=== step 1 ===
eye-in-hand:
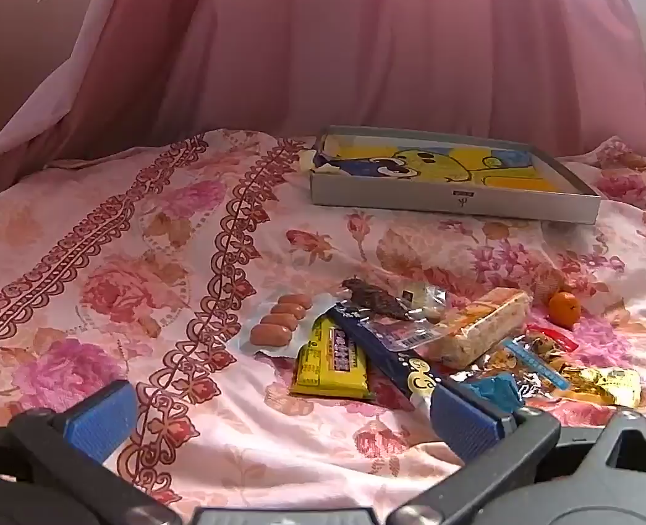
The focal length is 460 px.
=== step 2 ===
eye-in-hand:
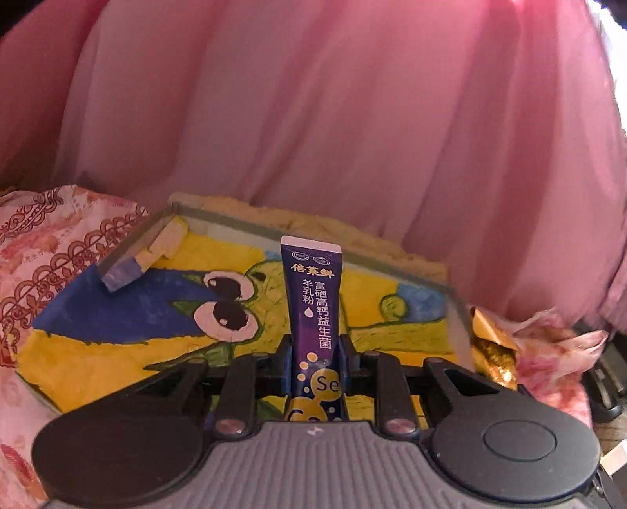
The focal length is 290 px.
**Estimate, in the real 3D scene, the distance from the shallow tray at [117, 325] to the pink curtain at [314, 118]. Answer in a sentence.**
It comes to 33.9cm.

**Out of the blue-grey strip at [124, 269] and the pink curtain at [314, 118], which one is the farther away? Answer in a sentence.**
That would be the pink curtain.

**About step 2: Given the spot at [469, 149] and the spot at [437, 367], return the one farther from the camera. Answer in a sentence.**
My answer is the spot at [469, 149].

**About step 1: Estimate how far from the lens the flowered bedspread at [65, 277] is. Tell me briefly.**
38.2cm from the camera.

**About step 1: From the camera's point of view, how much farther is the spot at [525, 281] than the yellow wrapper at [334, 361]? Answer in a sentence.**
That's about 11.7cm.

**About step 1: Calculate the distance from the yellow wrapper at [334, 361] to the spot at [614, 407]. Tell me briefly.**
~23.2cm

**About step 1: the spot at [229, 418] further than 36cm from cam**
No.

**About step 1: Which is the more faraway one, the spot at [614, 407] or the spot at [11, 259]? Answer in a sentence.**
The more distant is the spot at [11, 259].

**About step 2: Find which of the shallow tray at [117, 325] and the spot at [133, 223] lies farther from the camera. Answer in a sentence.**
The more distant is the spot at [133, 223].

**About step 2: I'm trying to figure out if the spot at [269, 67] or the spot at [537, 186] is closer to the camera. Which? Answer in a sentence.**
The spot at [537, 186] is closer.

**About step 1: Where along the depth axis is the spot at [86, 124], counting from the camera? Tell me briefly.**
Estimated at 65.1cm.

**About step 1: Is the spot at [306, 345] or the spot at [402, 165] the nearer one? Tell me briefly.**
Should be the spot at [306, 345].

